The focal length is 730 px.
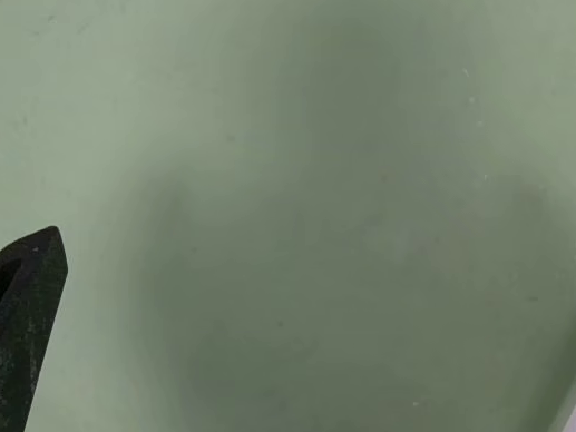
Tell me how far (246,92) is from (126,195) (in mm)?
46

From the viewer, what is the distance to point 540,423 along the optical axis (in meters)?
0.177

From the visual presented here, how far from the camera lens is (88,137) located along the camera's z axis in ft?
0.714

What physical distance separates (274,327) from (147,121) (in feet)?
0.237

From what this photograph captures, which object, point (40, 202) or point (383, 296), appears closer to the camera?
point (383, 296)

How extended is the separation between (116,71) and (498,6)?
0.366 feet

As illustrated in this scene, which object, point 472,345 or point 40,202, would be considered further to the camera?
point 40,202

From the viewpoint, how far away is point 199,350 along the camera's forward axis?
197mm

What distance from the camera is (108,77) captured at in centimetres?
22.1

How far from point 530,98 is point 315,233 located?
0.068 metres

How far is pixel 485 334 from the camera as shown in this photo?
0.608ft

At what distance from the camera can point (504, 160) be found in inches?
7.69

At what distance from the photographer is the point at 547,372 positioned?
0.592 feet

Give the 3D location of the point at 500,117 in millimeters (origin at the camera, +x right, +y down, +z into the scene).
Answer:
(57, -26, 198)

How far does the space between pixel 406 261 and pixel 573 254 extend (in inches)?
1.67

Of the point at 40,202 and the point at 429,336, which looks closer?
the point at 429,336

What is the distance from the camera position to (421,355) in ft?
0.612

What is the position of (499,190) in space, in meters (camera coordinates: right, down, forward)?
(0.056, -0.006, 0.194)

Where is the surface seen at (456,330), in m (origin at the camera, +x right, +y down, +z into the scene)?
(0.044, 0.030, 0.187)

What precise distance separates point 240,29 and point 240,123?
1.13 inches

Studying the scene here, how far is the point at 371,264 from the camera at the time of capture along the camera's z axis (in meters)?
0.195
